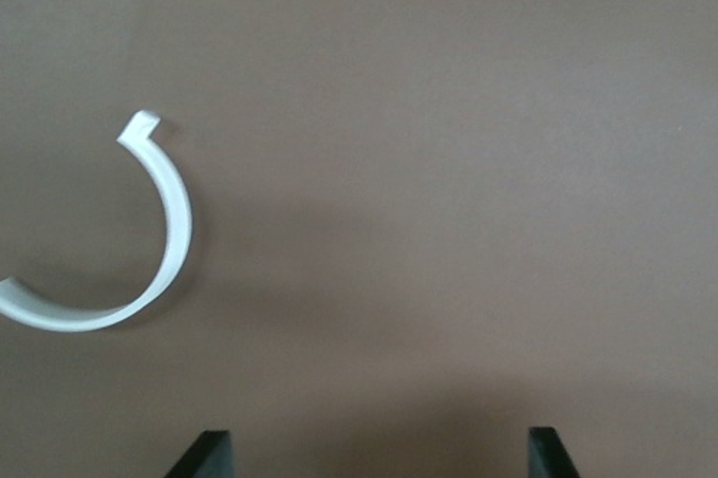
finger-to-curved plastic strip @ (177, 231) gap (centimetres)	30.5
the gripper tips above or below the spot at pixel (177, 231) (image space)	below
